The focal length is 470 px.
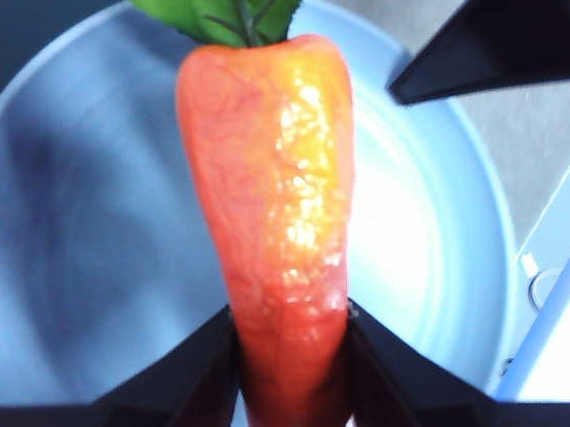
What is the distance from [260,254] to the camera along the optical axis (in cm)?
10.4

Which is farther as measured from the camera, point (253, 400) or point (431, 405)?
point (253, 400)

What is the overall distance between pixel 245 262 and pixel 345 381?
1.65 inches

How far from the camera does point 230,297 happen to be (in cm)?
11.5

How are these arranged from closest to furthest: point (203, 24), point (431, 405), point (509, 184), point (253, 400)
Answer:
point (431, 405), point (203, 24), point (253, 400), point (509, 184)

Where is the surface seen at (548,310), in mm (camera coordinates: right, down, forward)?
(156, 58, 276)

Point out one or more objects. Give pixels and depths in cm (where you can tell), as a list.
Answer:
- plate [59, 239]
- carrot [276, 177]: 9.9 cm

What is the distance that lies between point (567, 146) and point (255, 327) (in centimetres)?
28.8

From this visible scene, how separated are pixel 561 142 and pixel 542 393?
161 mm

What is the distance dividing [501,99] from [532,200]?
0.234 feet

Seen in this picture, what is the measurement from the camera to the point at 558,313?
277mm

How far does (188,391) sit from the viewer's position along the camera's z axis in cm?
8.8

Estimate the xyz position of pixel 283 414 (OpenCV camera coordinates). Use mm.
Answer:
(0, 51, 118)

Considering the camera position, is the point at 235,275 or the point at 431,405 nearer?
the point at 431,405

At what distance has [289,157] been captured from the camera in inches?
3.85

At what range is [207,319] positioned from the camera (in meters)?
0.12

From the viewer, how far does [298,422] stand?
0.386 ft

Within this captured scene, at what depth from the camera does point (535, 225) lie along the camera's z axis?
29.0 cm
